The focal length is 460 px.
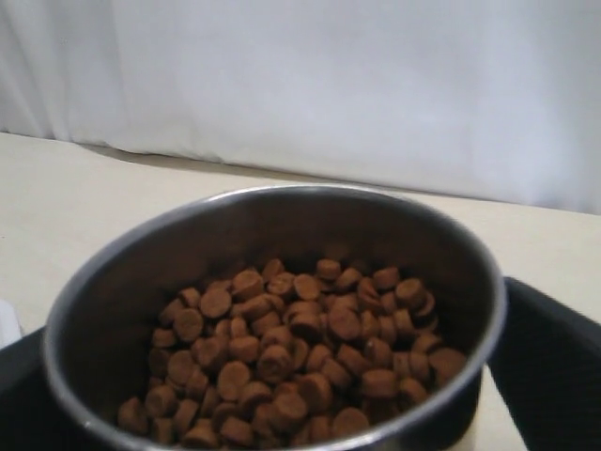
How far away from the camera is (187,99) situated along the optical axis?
37.8 centimetres

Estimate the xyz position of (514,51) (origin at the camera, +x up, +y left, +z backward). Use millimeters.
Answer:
(88, -121, -265)

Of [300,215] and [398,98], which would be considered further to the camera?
[398,98]

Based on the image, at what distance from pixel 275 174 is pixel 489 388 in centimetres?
29.8

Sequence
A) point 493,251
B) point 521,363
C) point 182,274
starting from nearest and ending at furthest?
point 521,363 < point 182,274 < point 493,251

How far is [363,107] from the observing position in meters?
0.318

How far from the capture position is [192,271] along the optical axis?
12.9 cm

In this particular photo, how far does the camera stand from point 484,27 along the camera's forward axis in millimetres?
268

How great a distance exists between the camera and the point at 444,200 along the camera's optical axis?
0.305m

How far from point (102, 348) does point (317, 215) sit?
2.84 inches

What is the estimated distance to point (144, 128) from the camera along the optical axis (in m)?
0.413

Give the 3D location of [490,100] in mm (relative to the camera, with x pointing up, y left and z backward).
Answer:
(64, -115, -281)

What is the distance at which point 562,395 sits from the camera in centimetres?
6.8

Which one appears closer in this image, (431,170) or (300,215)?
(300,215)

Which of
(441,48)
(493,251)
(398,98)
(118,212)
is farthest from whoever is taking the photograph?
(118,212)

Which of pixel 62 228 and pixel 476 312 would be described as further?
pixel 62 228

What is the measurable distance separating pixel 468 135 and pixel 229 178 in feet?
0.604

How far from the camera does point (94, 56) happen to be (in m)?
0.421

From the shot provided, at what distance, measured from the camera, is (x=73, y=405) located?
0.061 meters

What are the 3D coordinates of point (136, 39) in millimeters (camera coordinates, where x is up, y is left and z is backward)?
(135, 133, -378)

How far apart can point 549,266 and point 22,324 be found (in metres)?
0.249

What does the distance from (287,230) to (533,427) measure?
84 millimetres

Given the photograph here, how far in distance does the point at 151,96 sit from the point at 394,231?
12.65 inches
